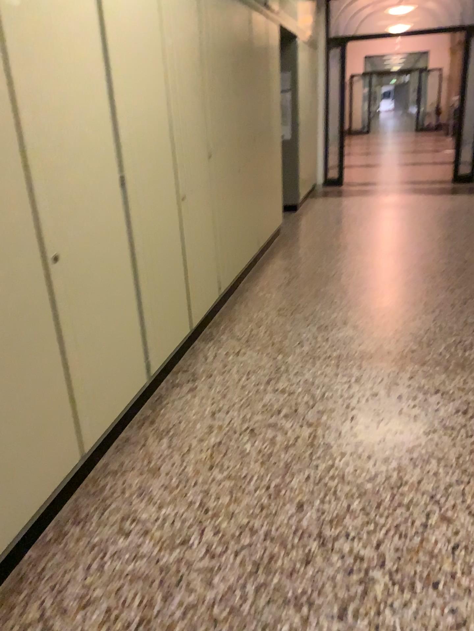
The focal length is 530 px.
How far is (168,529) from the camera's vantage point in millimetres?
1915

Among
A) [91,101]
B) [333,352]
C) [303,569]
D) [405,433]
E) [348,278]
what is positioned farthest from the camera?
[348,278]

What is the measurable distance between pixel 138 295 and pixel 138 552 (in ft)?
3.82

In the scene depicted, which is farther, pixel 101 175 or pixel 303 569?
pixel 101 175

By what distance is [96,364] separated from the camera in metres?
2.18

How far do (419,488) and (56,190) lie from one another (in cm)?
177

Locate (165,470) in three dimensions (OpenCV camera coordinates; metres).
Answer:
(-0.30, 0.69, 2.23)

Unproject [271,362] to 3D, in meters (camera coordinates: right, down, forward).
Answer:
(0.21, 0.32, 3.14)

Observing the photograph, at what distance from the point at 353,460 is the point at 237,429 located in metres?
0.56

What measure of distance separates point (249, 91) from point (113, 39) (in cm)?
240

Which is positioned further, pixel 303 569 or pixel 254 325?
pixel 254 325

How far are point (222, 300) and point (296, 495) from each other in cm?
227

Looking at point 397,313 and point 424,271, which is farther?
point 424,271

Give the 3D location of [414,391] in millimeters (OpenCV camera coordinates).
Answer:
(928, 433, 2725)

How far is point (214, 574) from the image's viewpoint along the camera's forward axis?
1.72 meters

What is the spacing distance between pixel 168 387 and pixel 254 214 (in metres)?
2.37

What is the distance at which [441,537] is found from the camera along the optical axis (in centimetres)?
181

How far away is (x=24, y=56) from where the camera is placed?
165 cm

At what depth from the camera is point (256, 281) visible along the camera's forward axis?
4.68 metres

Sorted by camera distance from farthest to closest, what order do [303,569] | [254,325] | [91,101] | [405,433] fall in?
[254,325]
[405,433]
[91,101]
[303,569]

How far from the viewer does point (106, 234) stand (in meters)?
2.23

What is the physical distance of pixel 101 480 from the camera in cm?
218

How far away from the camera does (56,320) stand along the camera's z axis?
6.20 ft
